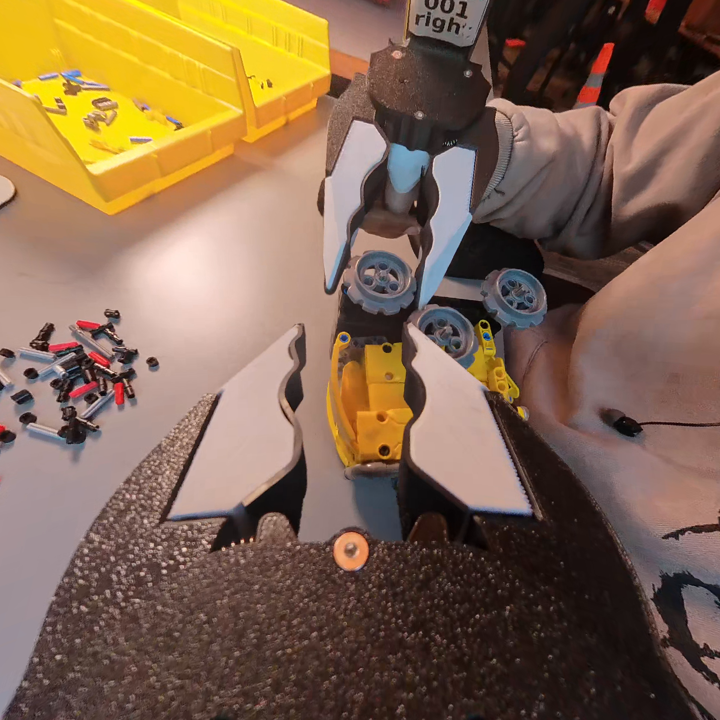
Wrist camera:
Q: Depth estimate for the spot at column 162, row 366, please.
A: 23.9 cm
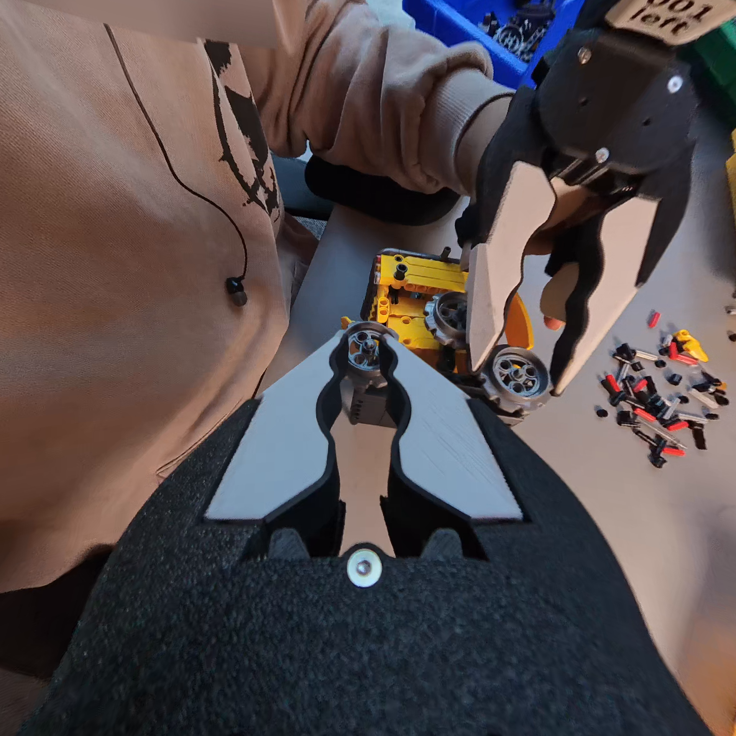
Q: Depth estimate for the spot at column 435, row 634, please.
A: 4.4 cm
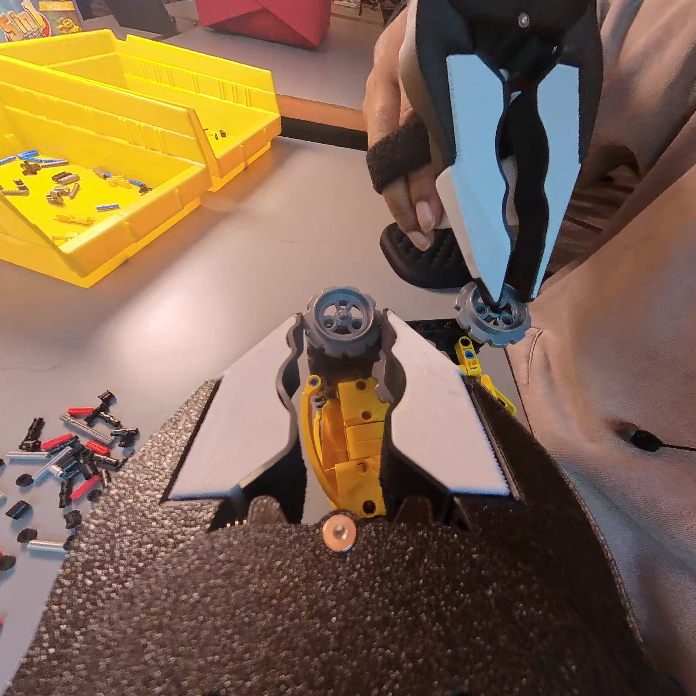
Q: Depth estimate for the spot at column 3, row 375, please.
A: 22.6 cm
